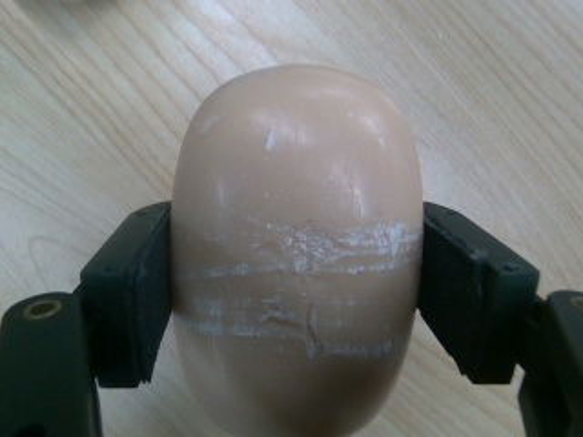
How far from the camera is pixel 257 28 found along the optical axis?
141 millimetres

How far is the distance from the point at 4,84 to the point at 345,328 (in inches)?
5.73

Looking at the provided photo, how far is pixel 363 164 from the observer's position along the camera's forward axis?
79mm

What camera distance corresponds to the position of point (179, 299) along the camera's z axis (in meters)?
0.088

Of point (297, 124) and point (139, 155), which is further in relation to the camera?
point (139, 155)

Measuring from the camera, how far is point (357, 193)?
7.9cm

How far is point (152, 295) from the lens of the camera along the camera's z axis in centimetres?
7.6

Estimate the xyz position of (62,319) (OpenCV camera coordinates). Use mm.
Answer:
(-37, 16, 61)

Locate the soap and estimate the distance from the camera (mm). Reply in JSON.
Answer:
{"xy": [294, 246], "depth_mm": 79}

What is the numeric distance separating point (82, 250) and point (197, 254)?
8.5 centimetres

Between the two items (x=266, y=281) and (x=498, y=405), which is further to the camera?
(x=498, y=405)

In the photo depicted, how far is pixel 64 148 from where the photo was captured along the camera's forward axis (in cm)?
14.0

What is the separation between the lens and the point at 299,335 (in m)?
0.081

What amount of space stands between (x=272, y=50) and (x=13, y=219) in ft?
0.375

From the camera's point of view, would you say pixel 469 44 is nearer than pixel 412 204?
No

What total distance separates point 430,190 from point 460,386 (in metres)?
0.079

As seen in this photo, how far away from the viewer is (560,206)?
155 millimetres

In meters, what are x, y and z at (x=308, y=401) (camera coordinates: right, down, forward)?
(0.004, 0.039, 0.084)
